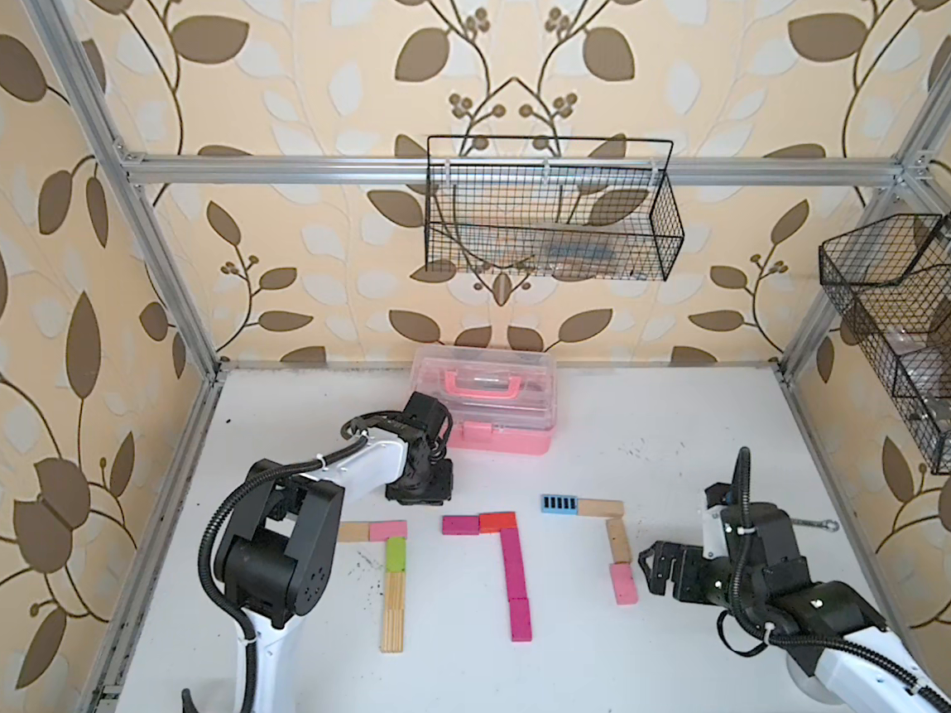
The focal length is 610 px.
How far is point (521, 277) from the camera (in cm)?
111.5
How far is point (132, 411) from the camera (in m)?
1.008
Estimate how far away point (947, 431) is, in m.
0.639
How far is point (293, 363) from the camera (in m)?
1.258
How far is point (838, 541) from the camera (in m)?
0.988
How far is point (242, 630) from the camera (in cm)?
56.8
